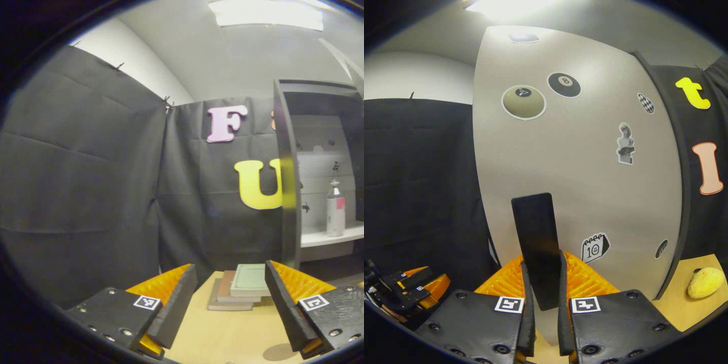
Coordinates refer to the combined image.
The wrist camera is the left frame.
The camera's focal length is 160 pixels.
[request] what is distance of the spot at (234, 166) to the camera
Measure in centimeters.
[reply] It's roughly 102.7 centimeters from the lens.
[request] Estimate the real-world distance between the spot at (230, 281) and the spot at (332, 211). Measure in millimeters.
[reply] Roughly 603 millimeters.
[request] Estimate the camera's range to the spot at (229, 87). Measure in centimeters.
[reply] It's about 268.4 centimeters away.
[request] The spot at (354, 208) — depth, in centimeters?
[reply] Around 43.8 centimeters.
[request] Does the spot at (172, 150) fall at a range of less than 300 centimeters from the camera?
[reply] Yes.
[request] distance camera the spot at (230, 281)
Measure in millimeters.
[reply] Estimated at 634 millimeters.
